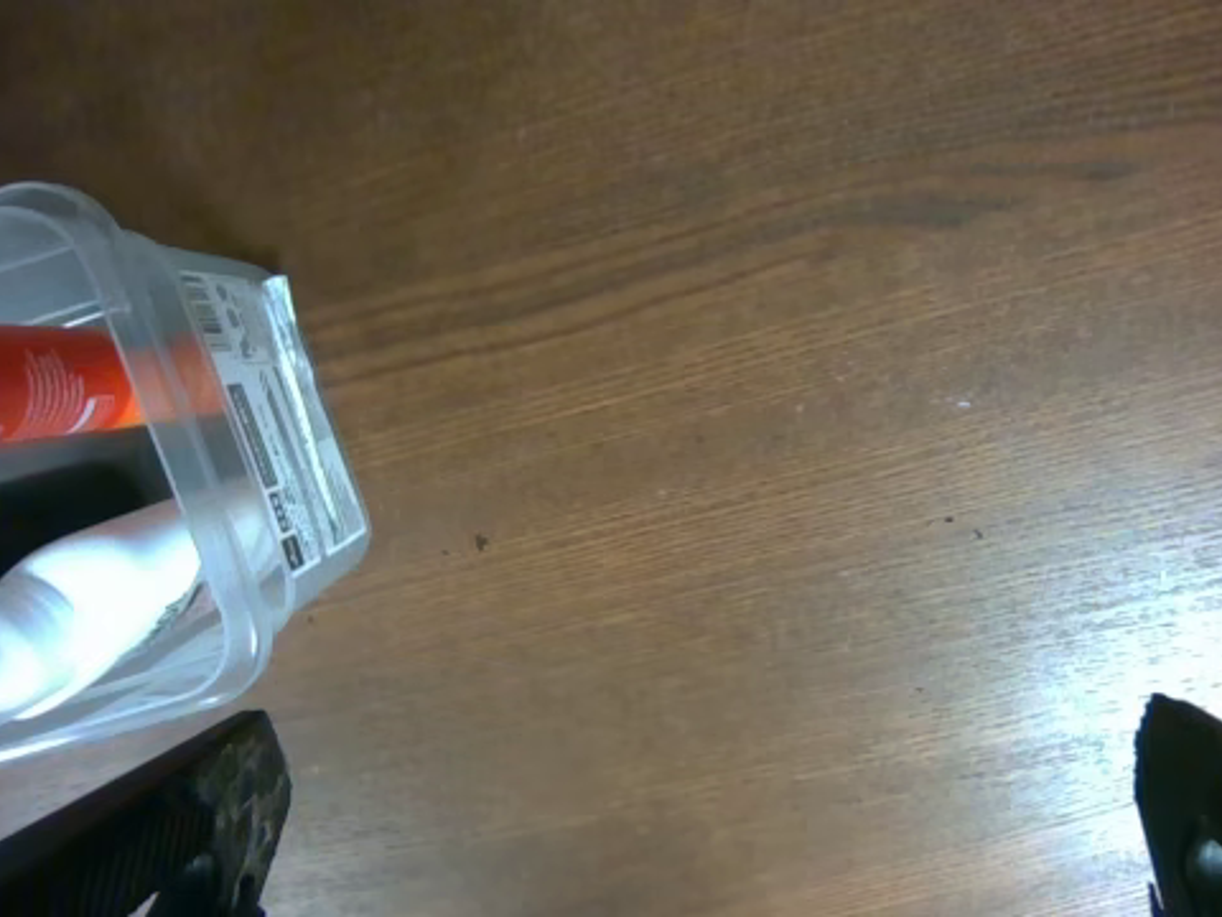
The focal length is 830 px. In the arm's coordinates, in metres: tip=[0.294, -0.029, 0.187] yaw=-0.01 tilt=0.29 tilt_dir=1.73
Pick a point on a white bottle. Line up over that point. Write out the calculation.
White bottle: at (26, 640)
Where the gripper would land: (709, 477)
Gap right in the image ≈ -0.157 m
Gap up in the image ≈ -0.022 m
Image right, in the arm's axes = (cos(yaw), sin(yaw)) = (cos(-0.01), sin(-0.01)) = (1.000, -0.010)
Image up, in the arm's axes = (-sin(yaw), cos(yaw)) = (0.010, 1.000)
Move = gap right · image right + gap up · image up = -0.157 · (1.000, -0.010) + (-0.022) · (0.010, 1.000) = (-0.157, -0.020) m
Target = tip + move = (0.294, -0.029) + (-0.157, -0.020) = (0.137, -0.049) m
Distance to move = √((-0.157)² + (-0.020)²) = 0.158 m
Lined up before moving (within 0.02 m)? 0.158 ≥ 0.02, so no
